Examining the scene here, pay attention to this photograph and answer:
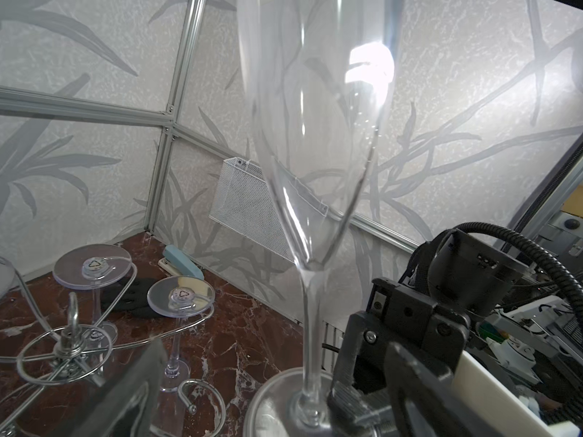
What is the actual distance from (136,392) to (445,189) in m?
0.783

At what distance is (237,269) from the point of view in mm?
899

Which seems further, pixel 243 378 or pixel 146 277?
pixel 146 277

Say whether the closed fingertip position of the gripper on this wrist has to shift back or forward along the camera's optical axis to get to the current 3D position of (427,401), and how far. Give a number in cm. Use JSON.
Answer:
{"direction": "back", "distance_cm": 2.3}

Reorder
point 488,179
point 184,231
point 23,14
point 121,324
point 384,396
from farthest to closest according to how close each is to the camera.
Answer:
point 184,231, point 488,179, point 121,324, point 23,14, point 384,396

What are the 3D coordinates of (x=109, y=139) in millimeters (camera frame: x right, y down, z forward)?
(-492, -200, 622)

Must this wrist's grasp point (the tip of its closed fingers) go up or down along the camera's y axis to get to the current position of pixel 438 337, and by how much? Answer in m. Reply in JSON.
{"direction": "down", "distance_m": 0.021}

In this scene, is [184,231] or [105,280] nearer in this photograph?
[105,280]

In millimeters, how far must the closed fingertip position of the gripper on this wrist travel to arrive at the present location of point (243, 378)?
572

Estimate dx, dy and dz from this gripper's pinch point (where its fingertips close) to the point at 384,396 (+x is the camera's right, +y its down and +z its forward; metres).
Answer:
(0.058, 0.039, 0.042)

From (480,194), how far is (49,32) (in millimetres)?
1009

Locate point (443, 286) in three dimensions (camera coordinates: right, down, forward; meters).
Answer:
(0.137, 0.058, 0.235)

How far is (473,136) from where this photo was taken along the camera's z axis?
0.653 meters

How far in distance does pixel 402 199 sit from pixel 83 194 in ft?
2.882

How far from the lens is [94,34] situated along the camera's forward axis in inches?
19.19

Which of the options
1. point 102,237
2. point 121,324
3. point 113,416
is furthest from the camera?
point 102,237

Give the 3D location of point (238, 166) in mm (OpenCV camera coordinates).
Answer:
(-164, -150, 740)

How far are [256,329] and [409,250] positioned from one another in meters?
0.489

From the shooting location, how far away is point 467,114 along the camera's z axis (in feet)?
2.111

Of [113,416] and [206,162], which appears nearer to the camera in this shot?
[113,416]

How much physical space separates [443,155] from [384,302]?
24.24 inches

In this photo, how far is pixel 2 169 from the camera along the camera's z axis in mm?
432

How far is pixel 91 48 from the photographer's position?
492mm

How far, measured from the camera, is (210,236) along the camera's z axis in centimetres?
89.0

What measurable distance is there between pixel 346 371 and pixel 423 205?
67.0 cm

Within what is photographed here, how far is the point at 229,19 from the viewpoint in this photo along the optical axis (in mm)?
693

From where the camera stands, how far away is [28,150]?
46.0 cm
